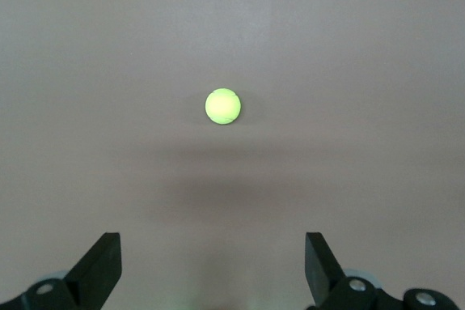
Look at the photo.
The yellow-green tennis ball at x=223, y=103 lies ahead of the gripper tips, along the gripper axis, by 41.0 centimetres.
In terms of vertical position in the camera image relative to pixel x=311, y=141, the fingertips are further down.
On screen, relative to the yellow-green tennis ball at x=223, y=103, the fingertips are lower.
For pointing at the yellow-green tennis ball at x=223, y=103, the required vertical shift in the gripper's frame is up.
